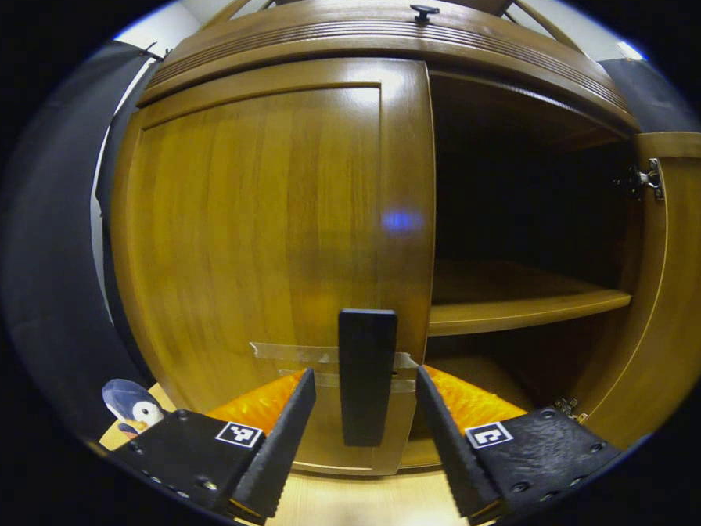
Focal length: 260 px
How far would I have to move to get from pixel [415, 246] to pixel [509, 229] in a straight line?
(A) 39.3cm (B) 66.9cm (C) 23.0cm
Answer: A
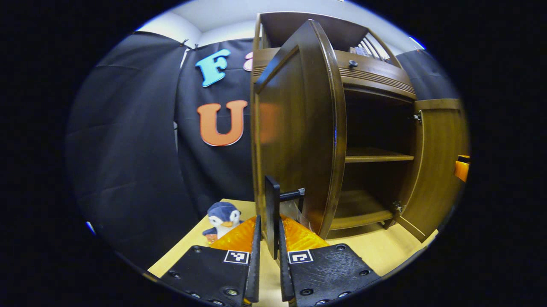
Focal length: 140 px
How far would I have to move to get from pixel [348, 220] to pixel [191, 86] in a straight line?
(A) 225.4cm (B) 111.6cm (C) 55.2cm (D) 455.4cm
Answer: B
